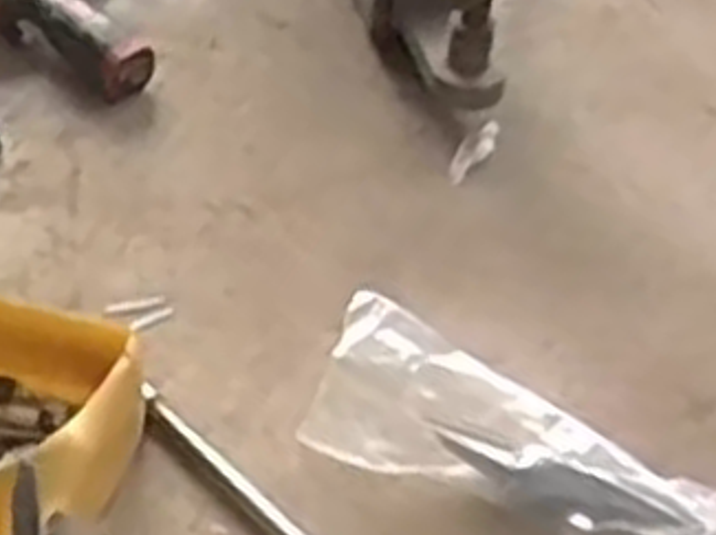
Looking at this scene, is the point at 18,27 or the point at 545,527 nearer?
the point at 545,527

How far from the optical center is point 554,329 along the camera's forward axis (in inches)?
46.17

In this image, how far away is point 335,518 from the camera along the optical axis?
40.70 inches

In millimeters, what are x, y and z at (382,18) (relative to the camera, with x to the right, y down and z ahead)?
(21, -225, 1422)

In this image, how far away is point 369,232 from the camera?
1.24m

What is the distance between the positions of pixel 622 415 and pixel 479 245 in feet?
0.70

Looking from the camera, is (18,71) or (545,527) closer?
(545,527)

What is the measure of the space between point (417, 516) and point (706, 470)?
0.21 m

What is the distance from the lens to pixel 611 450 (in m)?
1.02

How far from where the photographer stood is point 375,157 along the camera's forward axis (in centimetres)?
132.9

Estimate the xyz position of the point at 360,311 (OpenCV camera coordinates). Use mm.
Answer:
(1, 30, 1050)

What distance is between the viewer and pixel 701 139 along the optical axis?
4.534ft

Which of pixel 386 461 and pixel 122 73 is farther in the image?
pixel 122 73

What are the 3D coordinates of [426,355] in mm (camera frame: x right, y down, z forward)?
(45, 59, 1040)

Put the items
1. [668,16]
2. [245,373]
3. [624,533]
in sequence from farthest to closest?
[668,16], [245,373], [624,533]

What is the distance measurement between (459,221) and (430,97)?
154mm

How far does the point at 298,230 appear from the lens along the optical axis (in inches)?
49.15

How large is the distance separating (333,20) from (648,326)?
45.6 centimetres

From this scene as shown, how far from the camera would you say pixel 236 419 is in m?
1.09

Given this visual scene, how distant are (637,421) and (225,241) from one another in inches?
13.59

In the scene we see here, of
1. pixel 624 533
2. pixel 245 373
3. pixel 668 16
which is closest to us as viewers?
pixel 624 533

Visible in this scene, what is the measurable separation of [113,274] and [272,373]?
0.16m

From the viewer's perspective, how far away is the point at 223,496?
1026mm
